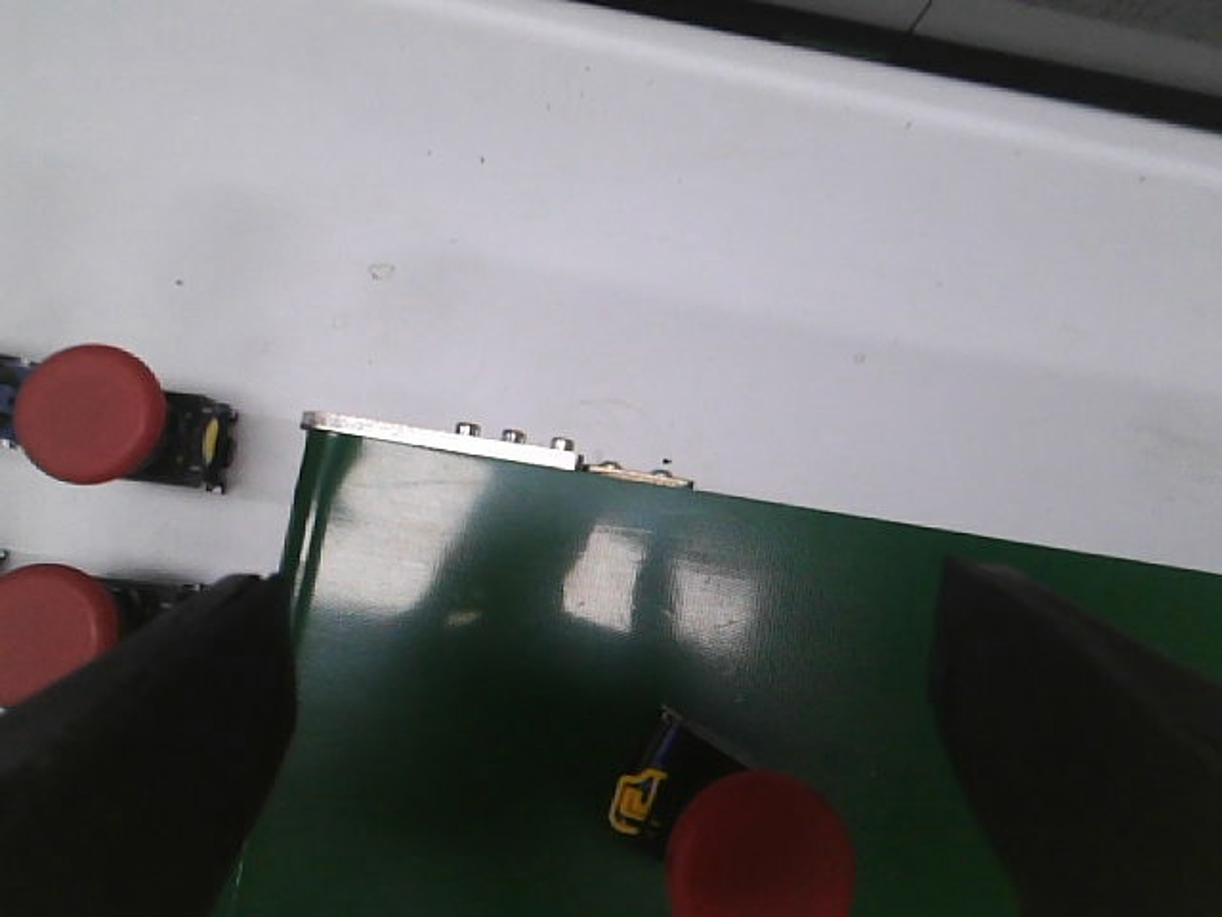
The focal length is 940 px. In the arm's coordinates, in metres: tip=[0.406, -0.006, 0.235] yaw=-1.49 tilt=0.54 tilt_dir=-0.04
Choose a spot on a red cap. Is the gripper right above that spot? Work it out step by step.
Red cap: pixel (90, 402)
Going straight down, the gripper lands at: (555, 631)
Offset right in the picture: about -0.126 m
Offset up in the picture: about 0.057 m
Picture right, in the arm's axes = (cos(yaw), sin(yaw)) = (cos(-1.49), sin(-1.49)) = (0.081, -0.997)
Picture up, in the arm's axes = (-sin(yaw), cos(yaw)) = (0.997, 0.081)
Move = offset right * picture right + offset up * picture up = -0.126 * (0.081, -0.997) + 0.057 * (0.997, 0.081) = (0.047, 0.130) m
Target = tip + move = (0.406, -0.006) + (0.047, 0.130) = (0.453, 0.124) m
Length of the move = sqrt(0.047^2 + 0.130^2) = 0.138 m
Lined up (within 0.02 m)? 0.138 >= 0.02, so no
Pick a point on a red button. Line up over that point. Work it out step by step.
Red button: pixel (58, 612)
Going straight down, the gripper lands at: (555, 631)
Offset right in the picture: about -0.128 m
Offset up in the picture: about 0.002 m
Picture right, in the arm's axes = (cos(yaw), sin(yaw)) = (cos(-1.49), sin(-1.49)) = (0.081, -0.997)
Picture up, in the arm's axes = (-sin(yaw), cos(yaw)) = (0.997, 0.081)
Move = offset right * picture right + offset up * picture up = -0.128 * (0.081, -0.997) + 0.002 * (0.997, 0.081) = (-0.008, 0.128) m
Target = tip + move = (0.406, -0.006) + (-0.008, 0.128) = (0.398, 0.122) m
Length of the move = sqrt((-0.008)^2 + 0.128^2) = 0.128 m
Lined up before moving (within 0.02 m)? 0.128 >= 0.02, so no
